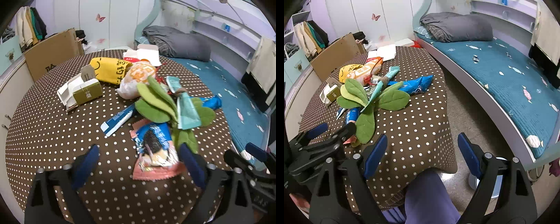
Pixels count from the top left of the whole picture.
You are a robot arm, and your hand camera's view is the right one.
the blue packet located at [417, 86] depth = 17.6 cm
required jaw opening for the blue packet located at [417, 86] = 2.5 cm
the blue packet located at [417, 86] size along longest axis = 5.7 cm
